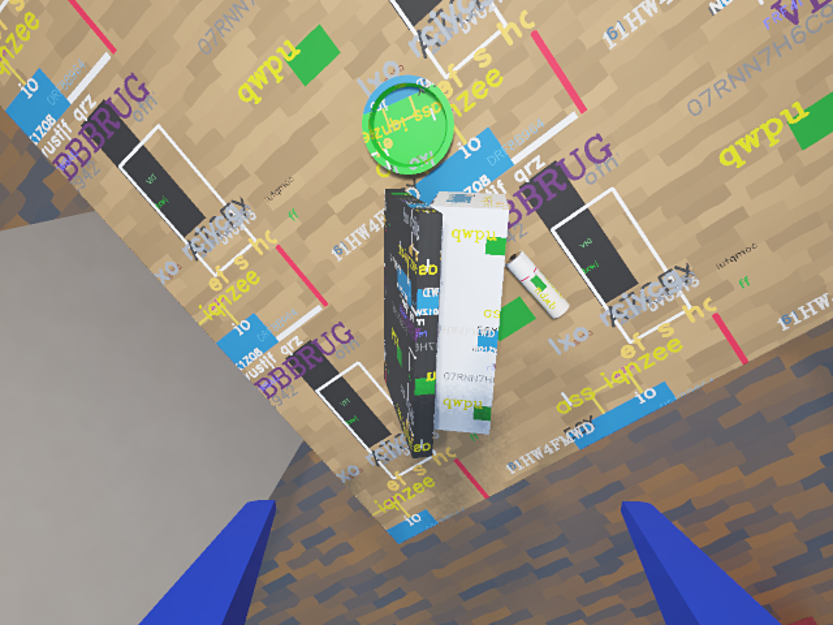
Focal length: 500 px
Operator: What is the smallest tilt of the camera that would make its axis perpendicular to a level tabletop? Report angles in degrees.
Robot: 21
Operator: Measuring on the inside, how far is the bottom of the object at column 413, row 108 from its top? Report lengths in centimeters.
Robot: 1.0
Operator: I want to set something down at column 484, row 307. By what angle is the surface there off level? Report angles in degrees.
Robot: 0
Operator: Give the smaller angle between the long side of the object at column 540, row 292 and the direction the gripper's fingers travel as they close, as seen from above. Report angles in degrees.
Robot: 46
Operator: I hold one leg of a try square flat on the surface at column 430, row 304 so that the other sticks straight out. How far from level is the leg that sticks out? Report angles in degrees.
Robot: 70
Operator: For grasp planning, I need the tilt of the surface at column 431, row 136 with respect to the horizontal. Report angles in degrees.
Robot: 0
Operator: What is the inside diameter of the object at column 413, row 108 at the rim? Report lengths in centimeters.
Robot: 4.9
